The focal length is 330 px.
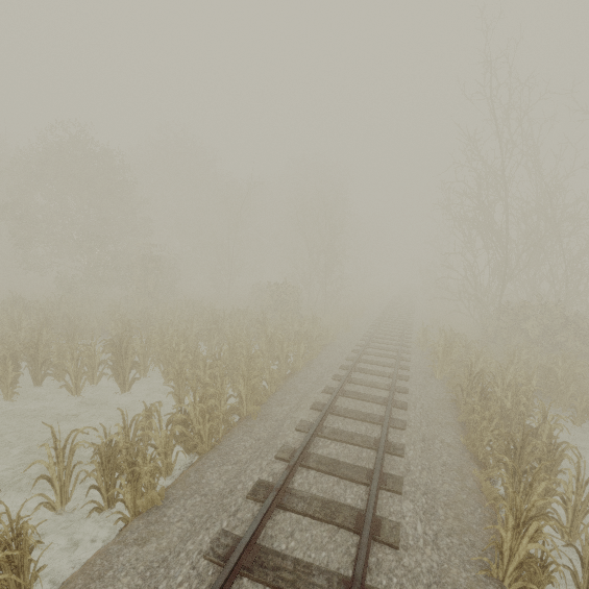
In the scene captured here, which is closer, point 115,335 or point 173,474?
point 173,474

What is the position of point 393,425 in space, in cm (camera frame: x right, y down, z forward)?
(249, 331, 835)

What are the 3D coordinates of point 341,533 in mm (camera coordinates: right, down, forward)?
(718, 3646, 5037)

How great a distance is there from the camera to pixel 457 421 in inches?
371

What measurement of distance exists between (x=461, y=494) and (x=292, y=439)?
349 centimetres

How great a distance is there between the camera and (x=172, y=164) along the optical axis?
34564 mm

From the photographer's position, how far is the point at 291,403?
9.64m

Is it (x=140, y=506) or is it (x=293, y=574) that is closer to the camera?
(x=293, y=574)

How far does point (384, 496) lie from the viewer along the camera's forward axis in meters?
5.89

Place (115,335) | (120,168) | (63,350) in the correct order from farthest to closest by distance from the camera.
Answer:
(120,168) → (115,335) → (63,350)

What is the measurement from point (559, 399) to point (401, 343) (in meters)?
6.15

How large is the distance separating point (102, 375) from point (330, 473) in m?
8.85

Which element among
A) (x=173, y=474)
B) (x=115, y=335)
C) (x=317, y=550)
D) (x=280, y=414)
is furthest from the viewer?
(x=115, y=335)

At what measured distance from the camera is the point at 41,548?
555cm

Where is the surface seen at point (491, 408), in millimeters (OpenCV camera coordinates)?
(5208, 3009, 8775)

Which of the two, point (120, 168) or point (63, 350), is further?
point (120, 168)

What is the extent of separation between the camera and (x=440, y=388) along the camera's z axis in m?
11.7

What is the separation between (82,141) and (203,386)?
68.8 ft

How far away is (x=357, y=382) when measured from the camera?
11.1 m

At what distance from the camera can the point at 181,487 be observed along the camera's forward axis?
6.04m
